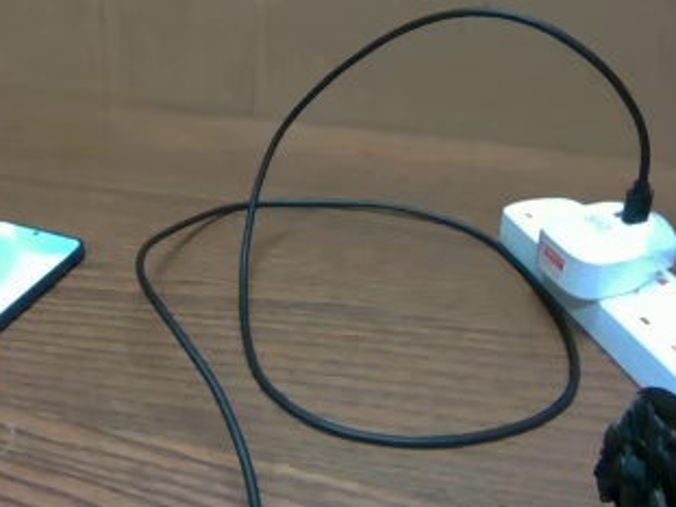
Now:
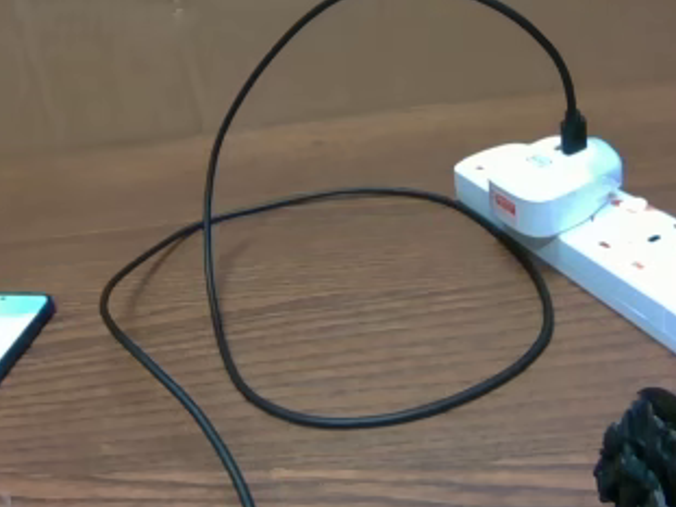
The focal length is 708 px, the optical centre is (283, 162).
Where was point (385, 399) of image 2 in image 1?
[399, 421]
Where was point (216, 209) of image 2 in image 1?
[262, 196]
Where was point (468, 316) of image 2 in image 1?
[493, 359]
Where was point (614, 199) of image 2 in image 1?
[660, 277]
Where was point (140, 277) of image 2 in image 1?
[173, 244]
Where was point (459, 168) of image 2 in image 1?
[508, 211]
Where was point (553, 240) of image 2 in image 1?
[592, 304]
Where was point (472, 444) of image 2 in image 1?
[480, 486]
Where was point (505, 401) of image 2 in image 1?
[518, 451]
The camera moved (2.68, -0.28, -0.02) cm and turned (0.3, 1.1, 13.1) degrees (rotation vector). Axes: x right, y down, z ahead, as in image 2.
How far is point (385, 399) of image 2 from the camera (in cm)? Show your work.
In image 1: (399, 421)
Lens distortion: small
Without the rotation = (399, 421) rotated by (-0.3, -1.1, -13.1) degrees = (441, 393)
Parallax in x = 441 - 385 = 56 px
Pixels from centre = 441 - 283 = 158 px
Depth = (focal length * move right - pixels from centre * move ahead) / parallax = (708 * 2.68 - 158 * (-0.02)) / 56 = (1897.44 - (-3.16)) / 56 = 1900.6 / 56 = 33.9 cm
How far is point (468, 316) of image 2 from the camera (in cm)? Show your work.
In image 1: (493, 359)
Lens distortion: small
Without the rotation = (493, 359) rotated by (-0.3, -1.1, -13.1) degrees = (518, 311)
Parallax in x = 518 - 468 = 50 px
Pixels from centre = 518 - 283 = 235 px
Depth = (focal length * move right - pixels from centre * move ahead) / parallax = (708 * 2.68 - 235 * (-0.02)) / 50 = (1897.44 - (-4.7)) / 50 = 1902.14 / 50 = 38.0 cm
